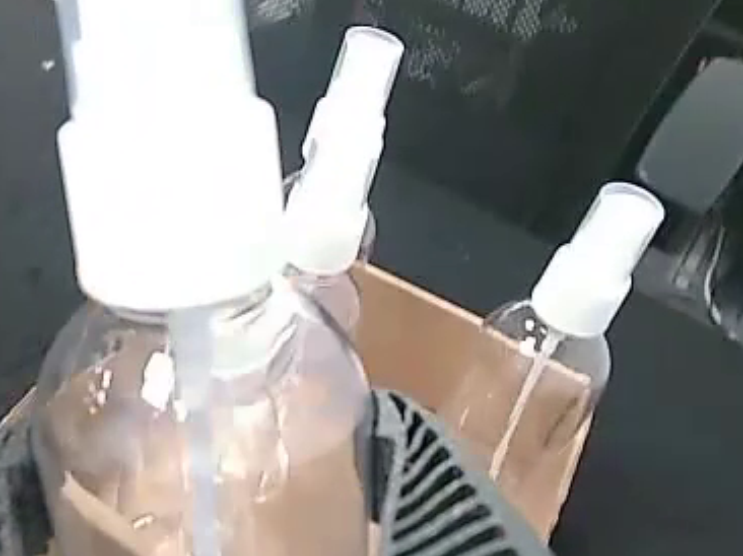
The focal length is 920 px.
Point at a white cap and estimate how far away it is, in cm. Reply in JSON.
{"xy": [583, 287], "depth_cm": 26.0}
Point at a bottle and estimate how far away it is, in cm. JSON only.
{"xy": [530, 390], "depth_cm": 28.5}
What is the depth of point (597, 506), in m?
0.36
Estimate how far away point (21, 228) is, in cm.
40.8
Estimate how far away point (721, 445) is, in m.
0.39
